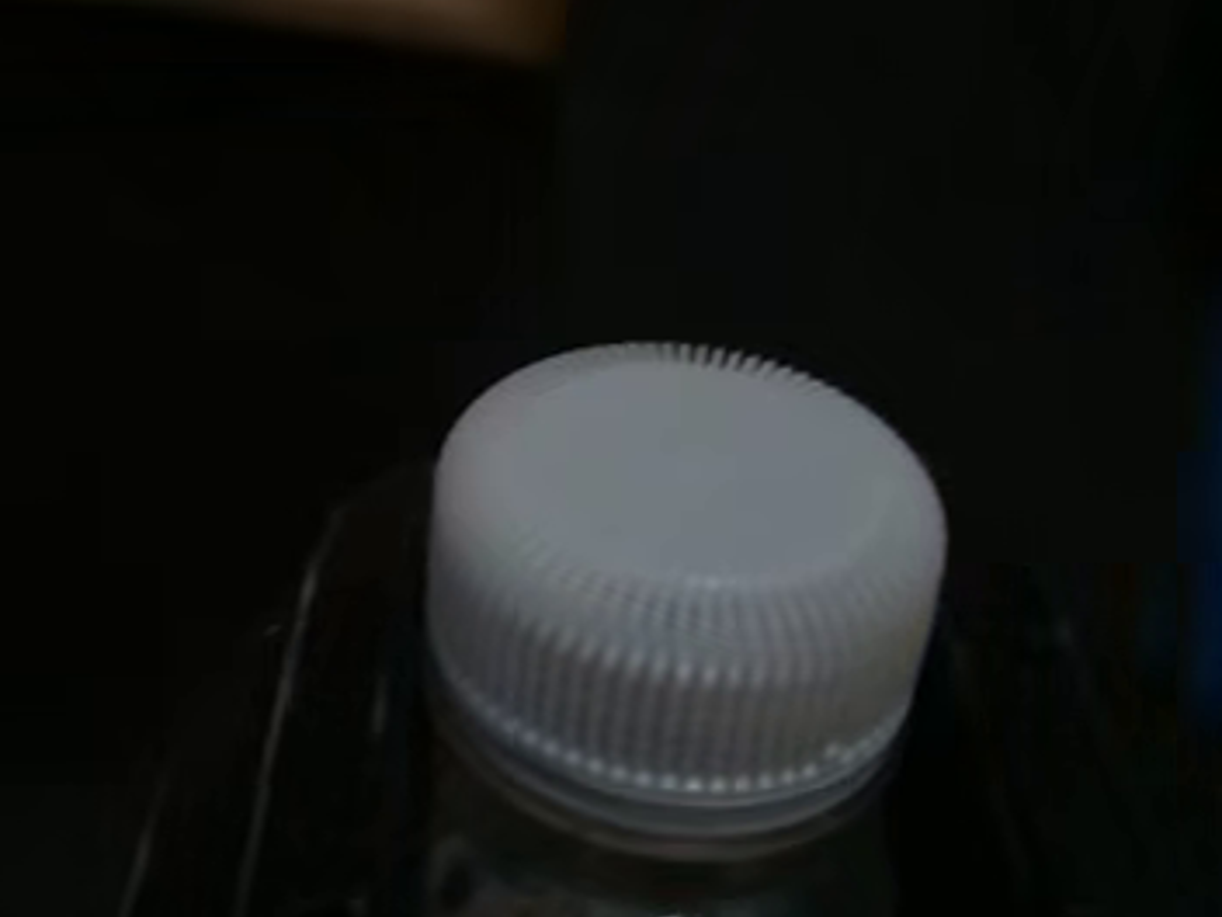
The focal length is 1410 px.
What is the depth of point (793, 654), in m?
0.066
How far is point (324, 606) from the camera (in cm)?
7.7
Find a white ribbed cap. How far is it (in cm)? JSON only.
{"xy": [685, 581], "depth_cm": 6.7}
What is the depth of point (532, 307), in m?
0.520
